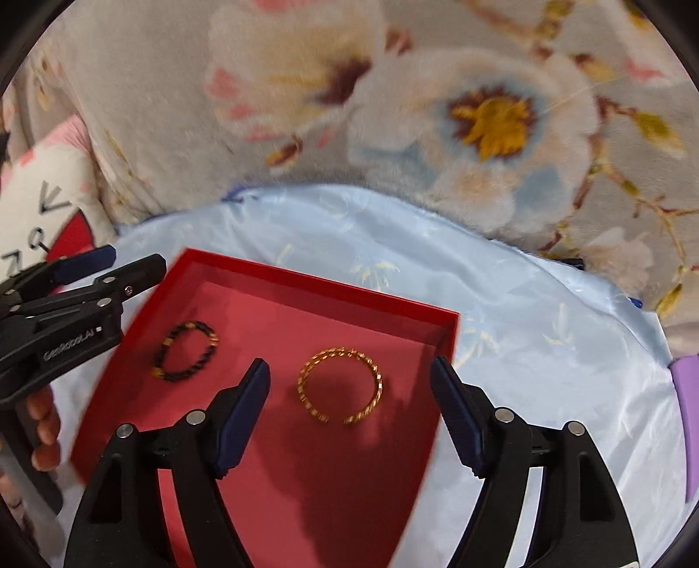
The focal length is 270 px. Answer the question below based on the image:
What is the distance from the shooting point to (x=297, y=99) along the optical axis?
0.599ft

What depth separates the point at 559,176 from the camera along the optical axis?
0.165 meters

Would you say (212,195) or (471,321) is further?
(212,195)

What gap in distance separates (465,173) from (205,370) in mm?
277

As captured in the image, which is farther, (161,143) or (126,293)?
(161,143)

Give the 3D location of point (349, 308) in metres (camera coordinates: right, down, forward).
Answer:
(-0.001, 0.011, 0.197)

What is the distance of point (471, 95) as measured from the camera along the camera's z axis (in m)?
0.141

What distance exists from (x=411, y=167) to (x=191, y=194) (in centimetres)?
29.7

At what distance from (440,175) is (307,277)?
147mm

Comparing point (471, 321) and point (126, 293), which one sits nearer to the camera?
point (126, 293)

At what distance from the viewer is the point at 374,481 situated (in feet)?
0.475

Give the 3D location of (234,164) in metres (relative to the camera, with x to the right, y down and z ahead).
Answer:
(-0.134, -0.149, 0.265)

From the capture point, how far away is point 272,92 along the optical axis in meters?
0.179

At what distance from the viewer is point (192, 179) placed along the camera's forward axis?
0.293 metres

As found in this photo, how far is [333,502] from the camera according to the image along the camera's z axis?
137 millimetres

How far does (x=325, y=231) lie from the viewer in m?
0.250

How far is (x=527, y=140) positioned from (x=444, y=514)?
0.281 metres

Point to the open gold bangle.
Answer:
(339, 385)
